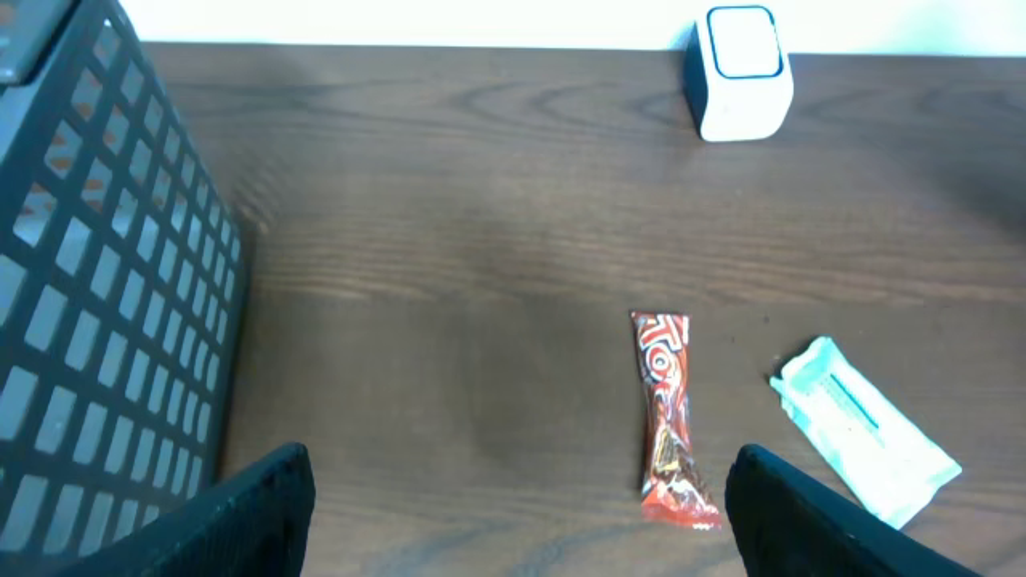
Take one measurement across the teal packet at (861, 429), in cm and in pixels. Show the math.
Real span: about 6.4 cm
Edge pixels: (829, 462), (889, 402)
Span in the image = sqrt((889 - 829)^2 + (462 - 402)^2) = 85 px
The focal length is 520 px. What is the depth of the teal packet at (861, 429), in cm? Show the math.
Depth = focal length * real span / span in the image = 520 * 6.4 / 85 = 39.2 cm
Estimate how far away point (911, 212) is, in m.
0.52
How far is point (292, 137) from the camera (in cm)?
55.1
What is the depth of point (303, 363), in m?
0.43
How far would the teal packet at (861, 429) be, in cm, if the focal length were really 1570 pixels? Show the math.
Depth = focal length * real span / span in the image = 1570 * 6.4 / 85 = 118.2 cm
